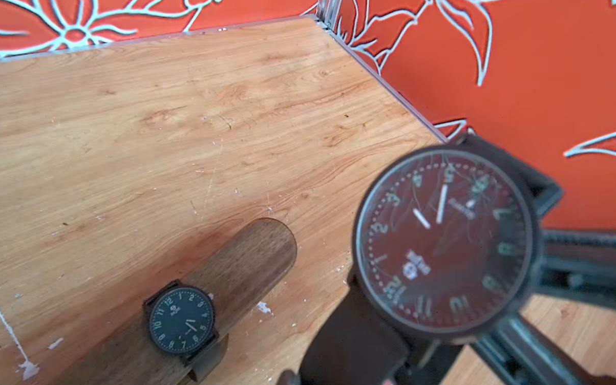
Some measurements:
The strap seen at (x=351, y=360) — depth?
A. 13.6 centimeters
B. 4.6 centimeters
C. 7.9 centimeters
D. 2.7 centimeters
C
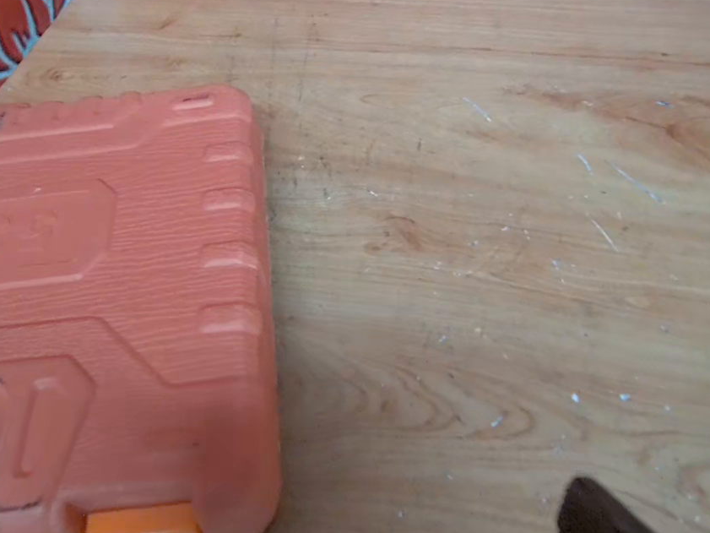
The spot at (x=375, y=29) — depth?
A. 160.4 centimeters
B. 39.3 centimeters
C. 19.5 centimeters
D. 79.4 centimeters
B
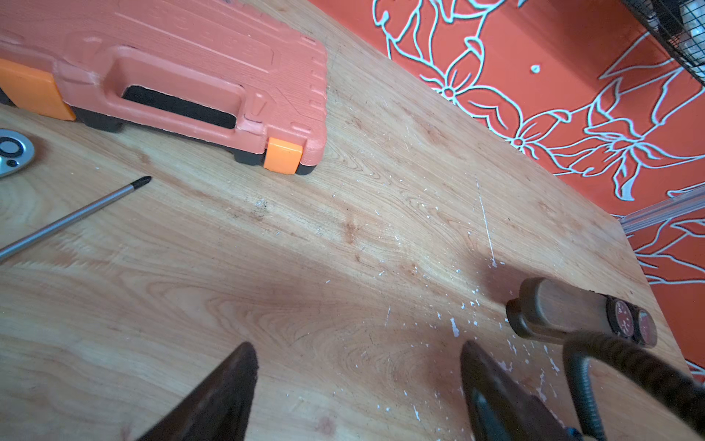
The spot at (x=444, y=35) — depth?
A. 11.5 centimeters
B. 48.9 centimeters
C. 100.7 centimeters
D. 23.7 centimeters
B
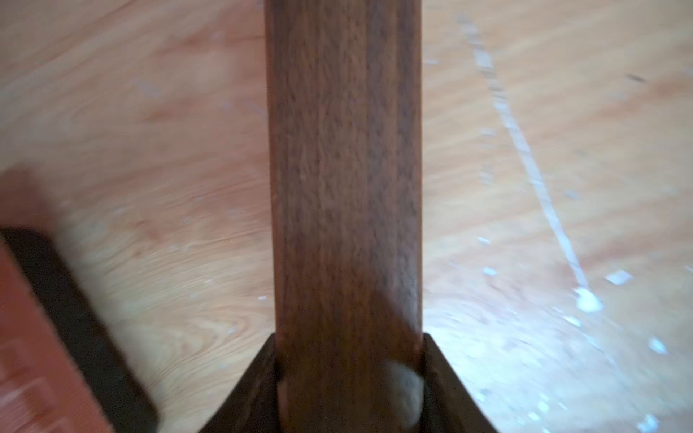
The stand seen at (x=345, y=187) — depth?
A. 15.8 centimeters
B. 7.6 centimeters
B
